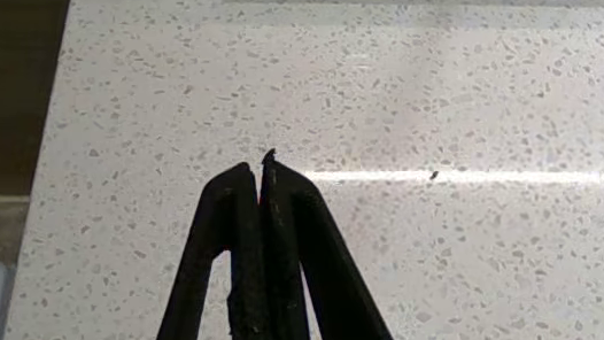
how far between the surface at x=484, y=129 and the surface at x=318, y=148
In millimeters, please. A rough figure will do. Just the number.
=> 82
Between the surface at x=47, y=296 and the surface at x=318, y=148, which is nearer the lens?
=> surface at x=47, y=296
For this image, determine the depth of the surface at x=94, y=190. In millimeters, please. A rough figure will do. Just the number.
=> 344
